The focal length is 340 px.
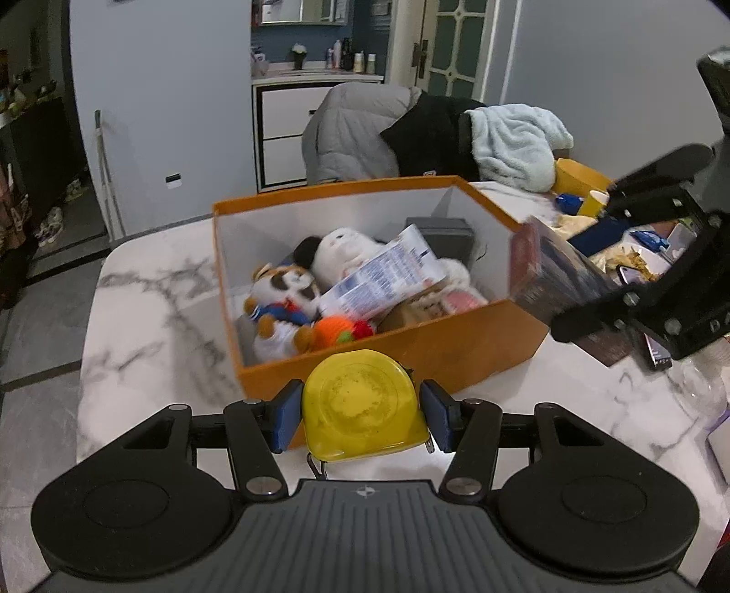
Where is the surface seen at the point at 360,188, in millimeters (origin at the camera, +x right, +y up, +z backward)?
(-5, 130, -369)

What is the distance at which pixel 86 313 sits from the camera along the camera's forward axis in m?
1.266

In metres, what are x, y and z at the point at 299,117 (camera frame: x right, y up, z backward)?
(-0.375, 1.071, -1.716)

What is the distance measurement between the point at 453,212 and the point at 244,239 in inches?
10.46

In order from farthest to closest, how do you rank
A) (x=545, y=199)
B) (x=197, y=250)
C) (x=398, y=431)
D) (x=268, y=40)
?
1. (x=268, y=40)
2. (x=545, y=199)
3. (x=197, y=250)
4. (x=398, y=431)

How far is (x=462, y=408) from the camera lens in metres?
0.108

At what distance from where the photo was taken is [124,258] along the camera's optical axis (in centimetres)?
42.2

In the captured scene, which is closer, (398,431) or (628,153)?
(398,431)

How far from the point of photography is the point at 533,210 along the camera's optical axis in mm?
640

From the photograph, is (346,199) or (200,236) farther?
(200,236)

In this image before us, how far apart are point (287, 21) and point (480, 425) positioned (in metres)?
2.457

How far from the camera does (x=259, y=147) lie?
5.704ft

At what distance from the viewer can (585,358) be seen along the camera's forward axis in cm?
35.2

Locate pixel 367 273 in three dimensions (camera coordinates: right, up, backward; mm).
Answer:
(2, 27, -304)

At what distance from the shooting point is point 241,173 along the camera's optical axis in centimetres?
175.6

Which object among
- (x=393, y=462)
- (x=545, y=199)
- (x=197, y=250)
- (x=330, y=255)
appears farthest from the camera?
(x=545, y=199)

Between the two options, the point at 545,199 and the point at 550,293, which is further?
the point at 545,199

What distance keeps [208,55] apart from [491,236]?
1666mm

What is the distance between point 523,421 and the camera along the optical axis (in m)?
0.088

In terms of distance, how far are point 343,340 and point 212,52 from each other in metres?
1.719

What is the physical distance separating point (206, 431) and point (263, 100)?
192.7cm

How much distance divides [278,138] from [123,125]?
0.904 meters

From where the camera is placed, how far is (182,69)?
117.6 cm
